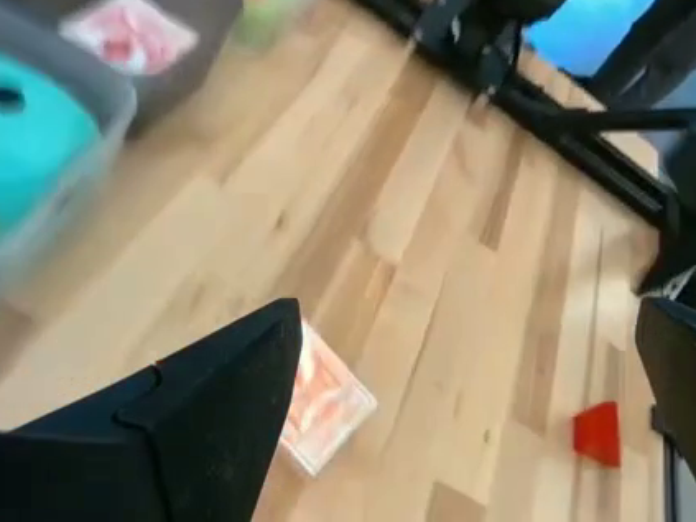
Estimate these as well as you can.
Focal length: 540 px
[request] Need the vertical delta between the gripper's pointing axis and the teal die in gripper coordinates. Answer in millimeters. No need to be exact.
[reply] up 13
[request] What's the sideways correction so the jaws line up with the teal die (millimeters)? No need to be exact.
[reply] left 223
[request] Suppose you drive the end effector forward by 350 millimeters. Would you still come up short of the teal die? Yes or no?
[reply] no
